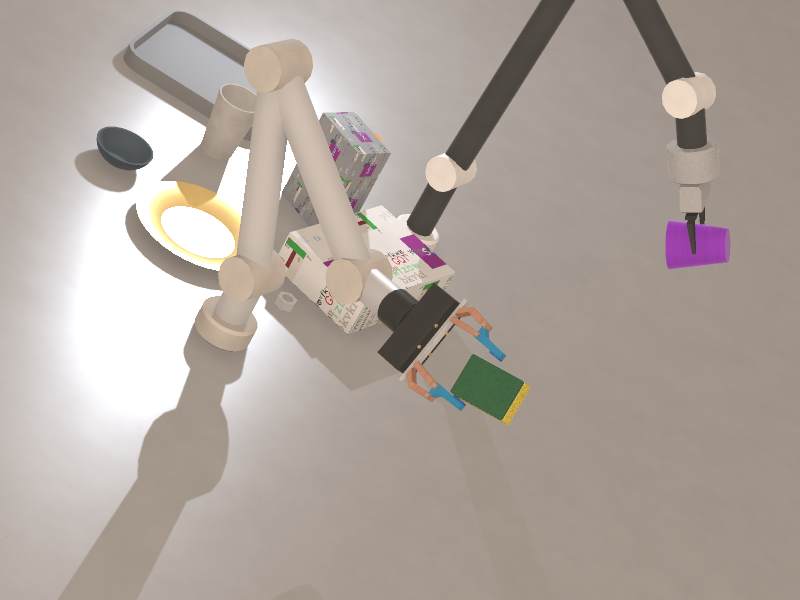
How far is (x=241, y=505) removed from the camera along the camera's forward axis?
3.272 meters

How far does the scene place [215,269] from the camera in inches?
142.64

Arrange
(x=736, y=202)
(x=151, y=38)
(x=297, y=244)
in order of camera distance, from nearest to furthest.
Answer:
(x=297, y=244)
(x=151, y=38)
(x=736, y=202)

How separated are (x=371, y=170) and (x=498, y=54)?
0.809 m

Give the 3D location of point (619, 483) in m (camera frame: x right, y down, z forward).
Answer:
(0.305, 0.255, 3.680)

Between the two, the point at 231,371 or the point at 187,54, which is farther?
the point at 187,54

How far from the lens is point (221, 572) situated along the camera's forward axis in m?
3.156

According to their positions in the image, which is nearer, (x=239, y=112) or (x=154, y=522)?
(x=154, y=522)

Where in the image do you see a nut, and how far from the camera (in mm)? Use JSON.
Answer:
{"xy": [285, 301], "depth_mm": 3641}

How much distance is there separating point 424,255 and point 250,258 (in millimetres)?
419

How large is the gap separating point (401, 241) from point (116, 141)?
43.2 cm

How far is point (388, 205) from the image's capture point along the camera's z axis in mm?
3991

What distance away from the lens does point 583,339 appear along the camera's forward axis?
3.938 meters

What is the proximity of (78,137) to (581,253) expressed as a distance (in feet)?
2.773

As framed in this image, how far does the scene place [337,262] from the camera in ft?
11.229

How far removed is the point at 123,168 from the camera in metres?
3.726

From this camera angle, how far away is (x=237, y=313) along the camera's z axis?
349.3 centimetres

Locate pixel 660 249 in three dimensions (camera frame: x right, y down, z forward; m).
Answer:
(0.419, -0.081, 4.260)
